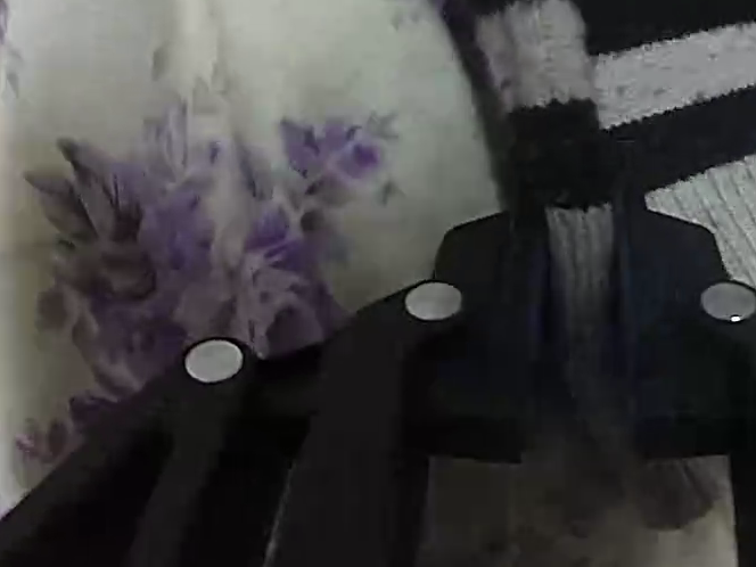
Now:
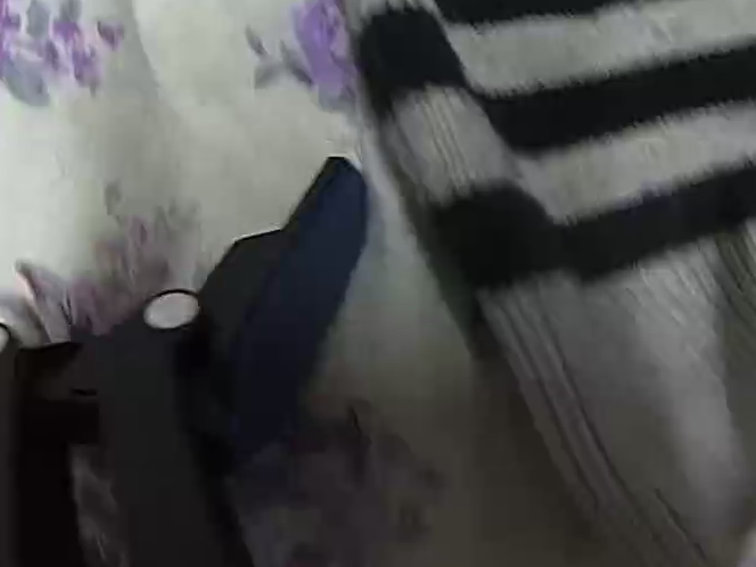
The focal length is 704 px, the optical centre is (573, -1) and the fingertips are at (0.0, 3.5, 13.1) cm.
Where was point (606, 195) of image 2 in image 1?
[662, 97]
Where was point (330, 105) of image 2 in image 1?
out of view
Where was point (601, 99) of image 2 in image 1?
out of view
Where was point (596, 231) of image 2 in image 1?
[649, 133]
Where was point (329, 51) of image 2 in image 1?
out of view
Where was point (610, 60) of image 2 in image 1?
out of view
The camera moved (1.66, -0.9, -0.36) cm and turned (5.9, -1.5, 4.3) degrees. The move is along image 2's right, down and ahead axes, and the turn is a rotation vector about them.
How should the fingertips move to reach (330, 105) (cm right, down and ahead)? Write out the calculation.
Match in image 1: out of view, so can't triangulate
Depth by eye ≈ 11.2 cm
Right of the camera ≈ -4.1 cm
Down from the camera ≈ 1.8 cm
From the fingertips = (right, down, depth) - fingertips = (-4.1, 1.8, 11.2) - (0.0, 3.5, 13.1) = (-4.1, -1.7, -1.9) cm
Would closing now pinch that exact spot? no
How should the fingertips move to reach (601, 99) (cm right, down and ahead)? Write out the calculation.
Match in image 1: out of view, so can't triangulate
Depth by eye ≈ 13.5 cm
Right of the camera = (x - centre x) × depth / focal length = (601 - 573) × 13.5 / 704 = 0.5 cm
Down from the camera = (y - centre y) × depth / focal length = (99 - (-1)) × 13.5 / 704 = 1.9 cm
From the fingertips = (right, down, depth) - fingertips = (0.5, 1.9, 13.5) - (0.0, 3.5, 13.1) = (0.5, -1.6, 0.4) cm
Would closing now pinch that exact spot? maybe
